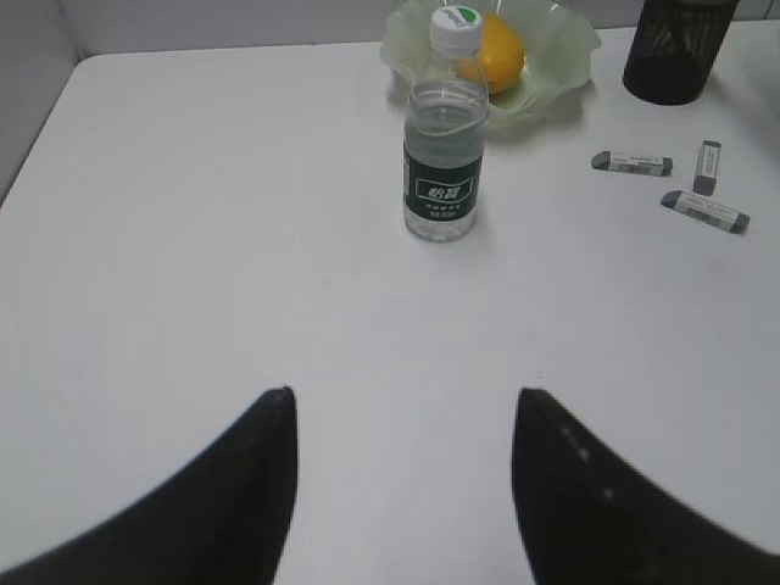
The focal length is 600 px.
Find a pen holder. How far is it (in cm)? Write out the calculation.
Position in the image: (677, 49)
Edge pixels: (635, 34), (715, 58)
Apparent span = sqrt((715 - 635)^2 + (58 - 34)^2) = 84 px
Real span ≈ 7.7 cm
Depth = focal length * real span / apparent span = 600 * 7.7 / 84 = 55.0 cm
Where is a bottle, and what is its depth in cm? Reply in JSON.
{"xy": [444, 157], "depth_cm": 41.6}
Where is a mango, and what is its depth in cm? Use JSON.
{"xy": [500, 51], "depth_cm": 56.9}
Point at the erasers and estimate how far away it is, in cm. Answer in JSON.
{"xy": [631, 163], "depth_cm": 52.5}
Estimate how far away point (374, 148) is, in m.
0.564
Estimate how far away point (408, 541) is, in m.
0.328
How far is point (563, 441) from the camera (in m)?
0.094
